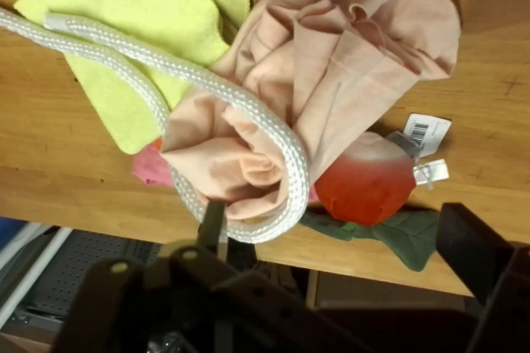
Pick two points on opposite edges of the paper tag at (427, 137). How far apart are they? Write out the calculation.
True size ≈ 3.5 cm
Edges: (405, 126), (440, 144)
Size in the image = sqrt((440 - 405)^2 + (144 - 126)^2) = 39 px
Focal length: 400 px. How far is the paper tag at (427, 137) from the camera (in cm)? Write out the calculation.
Depth = focal length * true size / size in the image = 400 * 3.5 / 39 = 35.9 cm
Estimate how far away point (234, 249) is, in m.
0.557
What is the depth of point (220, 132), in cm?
29.8
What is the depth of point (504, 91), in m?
0.292
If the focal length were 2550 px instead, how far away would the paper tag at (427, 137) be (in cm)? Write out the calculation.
Depth = focal length * true size / size in the image = 2550 * 3.5 / 39 = 228.8 cm
